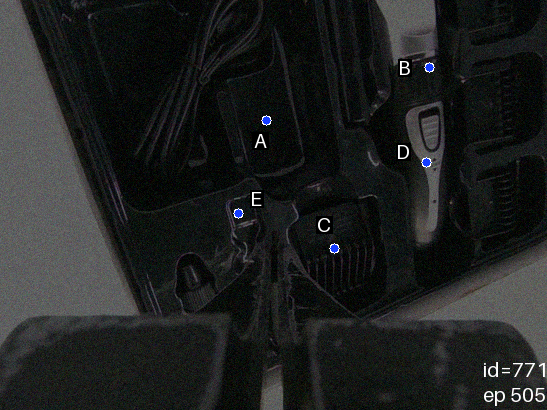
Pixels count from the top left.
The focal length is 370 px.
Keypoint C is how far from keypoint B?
Around 10.6 cm.
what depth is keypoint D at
Around 19.9 cm.
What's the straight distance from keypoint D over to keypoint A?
Around 9.0 cm.
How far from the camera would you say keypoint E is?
Around 16.7 cm.
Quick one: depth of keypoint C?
Around 19.5 cm.
